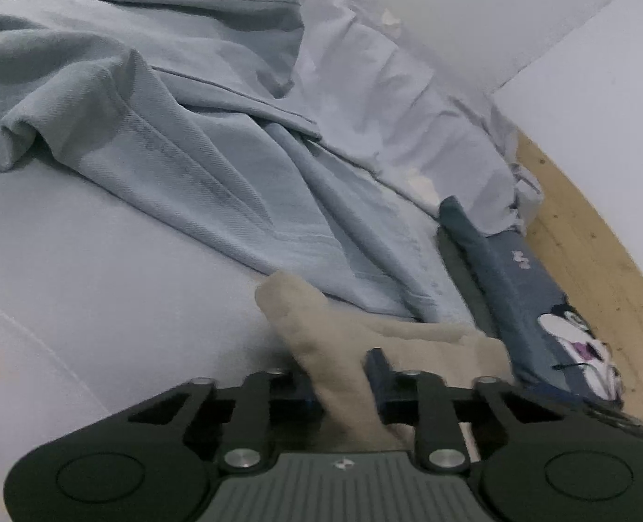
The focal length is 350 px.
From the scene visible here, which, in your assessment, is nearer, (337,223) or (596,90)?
(337,223)

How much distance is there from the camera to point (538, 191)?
89.0 cm

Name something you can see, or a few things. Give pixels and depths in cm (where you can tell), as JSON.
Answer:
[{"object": "cloth", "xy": [325, 342]}, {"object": "wooden headboard", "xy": [604, 273], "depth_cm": 80.3}]

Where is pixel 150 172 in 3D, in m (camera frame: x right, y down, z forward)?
(-0.079, -0.041, 0.143)

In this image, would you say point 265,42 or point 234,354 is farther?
point 265,42

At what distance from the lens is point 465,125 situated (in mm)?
806

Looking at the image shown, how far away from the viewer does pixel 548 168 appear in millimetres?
1011

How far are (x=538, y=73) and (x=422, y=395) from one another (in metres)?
1.645

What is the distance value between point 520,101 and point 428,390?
1.545 meters

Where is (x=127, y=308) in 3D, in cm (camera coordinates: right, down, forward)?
(-6.9, 1.6, 10.9)

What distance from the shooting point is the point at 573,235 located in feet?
2.966

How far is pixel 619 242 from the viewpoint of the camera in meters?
0.785

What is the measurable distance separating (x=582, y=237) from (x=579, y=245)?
28 mm

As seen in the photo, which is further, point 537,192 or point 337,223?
point 537,192

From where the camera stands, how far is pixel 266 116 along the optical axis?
0.249 metres

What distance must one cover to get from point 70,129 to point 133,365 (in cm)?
9.7

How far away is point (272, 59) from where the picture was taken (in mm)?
342

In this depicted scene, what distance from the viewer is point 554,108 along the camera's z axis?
3.498 ft
